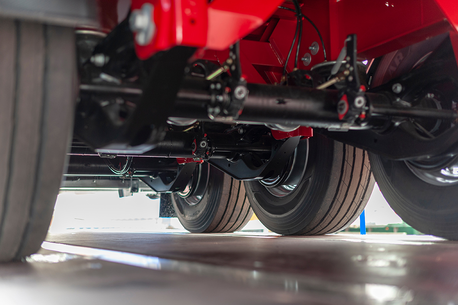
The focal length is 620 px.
- In this picture, how far from the camera is the tire at column 318, row 192? (in metres) Just the number.
= 3.75
- How far off is the red painted crossmember at column 293, row 133 from whoever took this picture? (in metres) Just the number.
= 3.49
